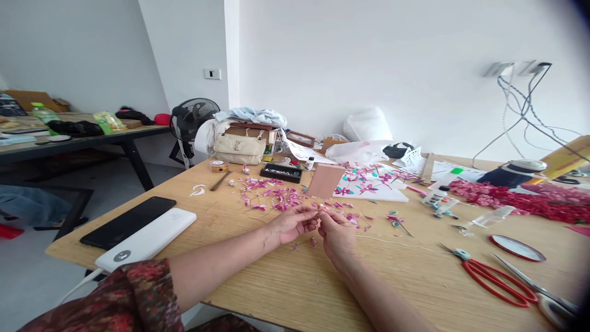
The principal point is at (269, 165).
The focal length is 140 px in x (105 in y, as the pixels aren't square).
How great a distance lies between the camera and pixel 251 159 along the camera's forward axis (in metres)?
0.639

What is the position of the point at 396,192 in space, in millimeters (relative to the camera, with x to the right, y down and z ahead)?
(451, 129, 512)

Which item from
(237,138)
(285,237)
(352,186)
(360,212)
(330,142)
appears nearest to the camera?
(285,237)

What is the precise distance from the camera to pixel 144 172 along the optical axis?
3.861 feet

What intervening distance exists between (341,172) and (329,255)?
0.259 meters

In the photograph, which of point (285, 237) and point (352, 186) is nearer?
point (285, 237)

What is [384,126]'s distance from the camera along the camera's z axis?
0.989 metres

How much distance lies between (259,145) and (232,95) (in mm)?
753

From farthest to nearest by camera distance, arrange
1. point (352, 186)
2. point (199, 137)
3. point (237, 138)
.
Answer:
point (199, 137) → point (237, 138) → point (352, 186)

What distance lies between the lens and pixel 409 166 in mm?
822

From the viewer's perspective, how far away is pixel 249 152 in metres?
0.618

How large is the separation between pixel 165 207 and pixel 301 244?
0.359m

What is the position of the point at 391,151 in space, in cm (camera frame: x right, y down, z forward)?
(83.7, -13.0, 98.6)

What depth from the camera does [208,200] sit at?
1.376 ft

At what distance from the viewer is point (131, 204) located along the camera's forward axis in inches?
14.99

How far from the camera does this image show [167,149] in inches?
76.30

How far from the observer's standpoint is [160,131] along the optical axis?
1.123 m

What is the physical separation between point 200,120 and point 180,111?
0.447ft

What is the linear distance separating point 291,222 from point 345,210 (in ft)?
0.762

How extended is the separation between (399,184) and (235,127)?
0.754m

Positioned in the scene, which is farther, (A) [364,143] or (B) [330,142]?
(B) [330,142]

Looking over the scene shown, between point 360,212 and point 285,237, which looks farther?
point 360,212

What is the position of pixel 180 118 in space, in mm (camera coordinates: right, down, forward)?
(-526, -366, 850)
